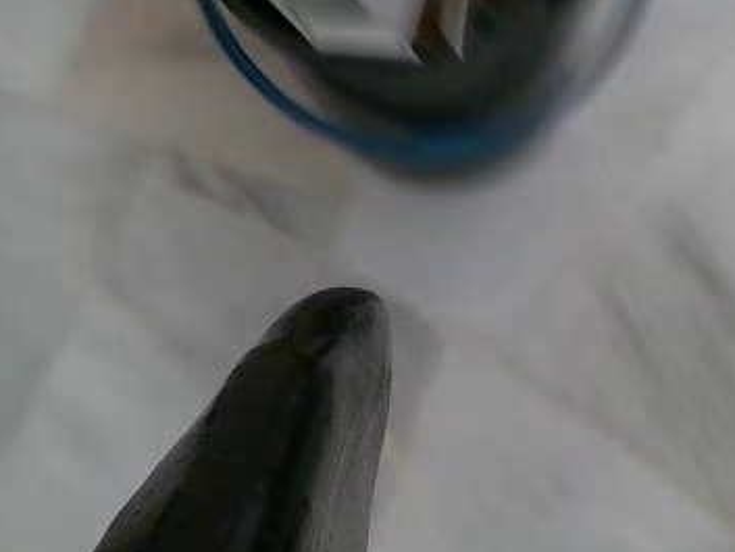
Is the distance from the camera to pixel [588, 519] smaller than the distance from the camera to pixel [161, 67]? -> Yes
What's the z-distance of pixel [579, 11] from the camera (mm)? -> 485
the camera and pixel [721, 305] more than 500 millimetres apart? -> Yes
dist pixel [579, 11] to pixel [694, 334] (mm)? -> 315
How far off is pixel [623, 217] from whoever took this picture (mm)? -> 705
Along the viewing direction, how far away is pixel [519, 509] (mm)? -> 671
